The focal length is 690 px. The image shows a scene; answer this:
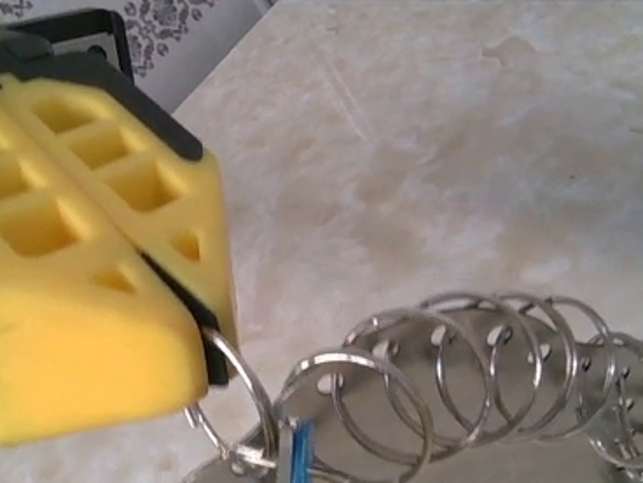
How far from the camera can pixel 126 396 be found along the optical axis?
0.097m

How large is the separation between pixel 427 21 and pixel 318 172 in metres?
0.177

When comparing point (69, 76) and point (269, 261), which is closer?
point (69, 76)

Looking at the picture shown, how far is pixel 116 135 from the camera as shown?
0.120 meters

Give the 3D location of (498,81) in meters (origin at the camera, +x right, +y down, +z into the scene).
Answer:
(0.127, -0.115, 0.510)

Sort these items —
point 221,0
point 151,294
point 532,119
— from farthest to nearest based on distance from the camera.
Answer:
point 221,0 > point 532,119 > point 151,294

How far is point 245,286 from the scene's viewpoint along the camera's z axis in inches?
19.94

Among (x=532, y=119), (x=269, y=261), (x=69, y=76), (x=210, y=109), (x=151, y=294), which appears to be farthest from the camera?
(x=210, y=109)

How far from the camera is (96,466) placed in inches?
18.08

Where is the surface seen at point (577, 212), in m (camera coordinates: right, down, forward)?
(0.145, -0.016, 0.398)

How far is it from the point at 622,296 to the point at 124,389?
31.0cm

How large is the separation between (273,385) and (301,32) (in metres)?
0.430

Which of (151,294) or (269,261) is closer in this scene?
(151,294)

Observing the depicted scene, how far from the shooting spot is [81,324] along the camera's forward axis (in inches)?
3.59

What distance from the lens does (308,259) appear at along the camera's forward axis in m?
0.489

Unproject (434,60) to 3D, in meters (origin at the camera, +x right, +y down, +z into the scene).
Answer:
(0.090, -0.145, 0.569)

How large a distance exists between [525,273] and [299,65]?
376 mm

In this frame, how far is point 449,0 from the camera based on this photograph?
2.022ft

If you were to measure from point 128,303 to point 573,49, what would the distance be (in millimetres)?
468

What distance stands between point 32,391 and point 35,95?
0.178 feet

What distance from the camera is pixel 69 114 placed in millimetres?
124

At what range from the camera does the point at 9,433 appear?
0.100 metres
